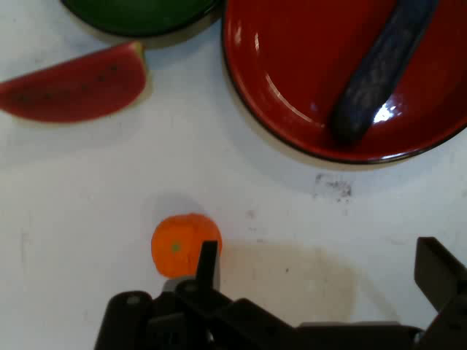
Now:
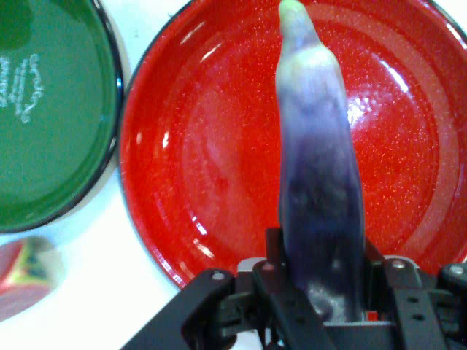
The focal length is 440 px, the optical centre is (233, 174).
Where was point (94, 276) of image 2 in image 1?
[178, 99]
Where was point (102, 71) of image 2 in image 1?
out of view
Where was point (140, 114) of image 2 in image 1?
out of view
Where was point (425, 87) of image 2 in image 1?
out of view
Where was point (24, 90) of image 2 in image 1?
out of view
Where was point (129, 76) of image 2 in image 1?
out of view
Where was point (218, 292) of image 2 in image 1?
moved
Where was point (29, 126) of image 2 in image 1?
out of view
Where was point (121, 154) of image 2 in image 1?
out of view
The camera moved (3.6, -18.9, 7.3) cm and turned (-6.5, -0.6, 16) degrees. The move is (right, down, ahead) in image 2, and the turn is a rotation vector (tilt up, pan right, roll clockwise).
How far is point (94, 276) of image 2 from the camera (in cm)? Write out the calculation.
Match in image 1: (178, 99)
Lens distortion: small
Without the rotation = (178, 99) rotated by (6.5, 0.6, -16) degrees = (155, 65)
Disparity in y = 65 - 276 = -211 px
Pixels from centre = 65 - 174 = -109 px
Depth = (focal length * move down - pixels from centre * move ahead) / disparity = (440 * (-18.9) - (-109) * 7.3) / (-211) = (-8316 - (-795.7)) / (-211) = -7520.3 / (-211) = 35.6 cm
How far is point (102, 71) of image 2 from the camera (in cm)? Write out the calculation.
Match in image 1: out of view, so can't triangulate
Depth by eye: about 32.8 cm
